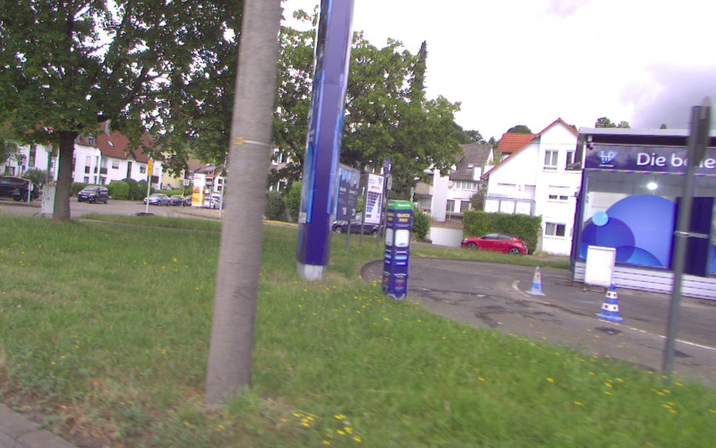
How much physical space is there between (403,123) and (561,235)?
24890 mm

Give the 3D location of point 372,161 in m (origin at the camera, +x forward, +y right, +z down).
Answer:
(20.34, 0.55, -2.35)

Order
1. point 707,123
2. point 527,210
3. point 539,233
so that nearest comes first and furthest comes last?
point 707,123, point 539,233, point 527,210

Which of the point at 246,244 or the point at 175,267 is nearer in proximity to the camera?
the point at 246,244

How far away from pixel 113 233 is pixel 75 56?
443cm

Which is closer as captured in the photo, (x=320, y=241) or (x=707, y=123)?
(x=707, y=123)

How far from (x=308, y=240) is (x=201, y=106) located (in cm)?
579

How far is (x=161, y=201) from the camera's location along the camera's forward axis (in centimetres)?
6344

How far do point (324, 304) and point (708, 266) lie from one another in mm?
4212

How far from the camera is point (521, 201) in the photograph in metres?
40.3

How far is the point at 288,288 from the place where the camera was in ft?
25.1

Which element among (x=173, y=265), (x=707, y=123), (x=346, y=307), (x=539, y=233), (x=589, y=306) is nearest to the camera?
(x=707, y=123)

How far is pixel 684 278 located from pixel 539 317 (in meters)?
4.34

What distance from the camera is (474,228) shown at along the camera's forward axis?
120ft

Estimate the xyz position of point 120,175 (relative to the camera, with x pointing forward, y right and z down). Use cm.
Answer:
(7427, -3485, -689)

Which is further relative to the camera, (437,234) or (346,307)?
(437,234)

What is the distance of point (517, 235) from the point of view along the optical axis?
3558 centimetres

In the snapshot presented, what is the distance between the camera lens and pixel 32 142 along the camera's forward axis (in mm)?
13012

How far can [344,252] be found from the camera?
586 inches

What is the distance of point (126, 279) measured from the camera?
6.88 meters

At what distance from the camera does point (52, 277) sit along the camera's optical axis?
6.31 m

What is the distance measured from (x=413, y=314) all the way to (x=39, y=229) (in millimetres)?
9688

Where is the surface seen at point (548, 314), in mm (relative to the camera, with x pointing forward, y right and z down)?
(9334, 3322, 1517)
